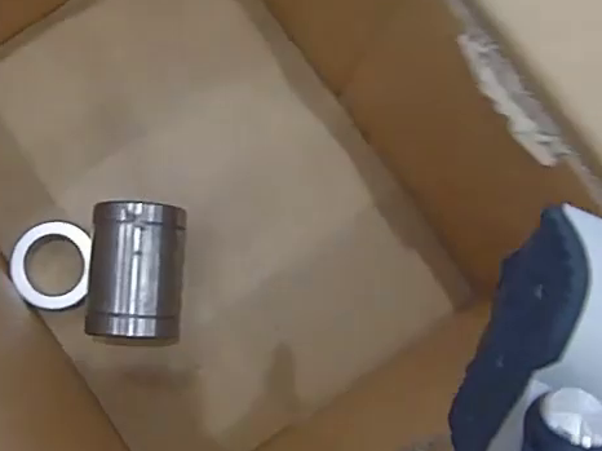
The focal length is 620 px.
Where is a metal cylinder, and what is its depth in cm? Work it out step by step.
Pixel: (138, 241)
Edges: (131, 340), (142, 202)
Apparent span = √((142 - 131)² + (340 - 202)²) = 138 px
True span ≈ 6.8 cm
Depth = focal length × true span / apparent span = 620 × 6.8 / 138 = 30.6 cm
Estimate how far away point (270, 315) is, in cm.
35.6
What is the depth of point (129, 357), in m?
0.354
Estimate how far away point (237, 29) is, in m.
0.374
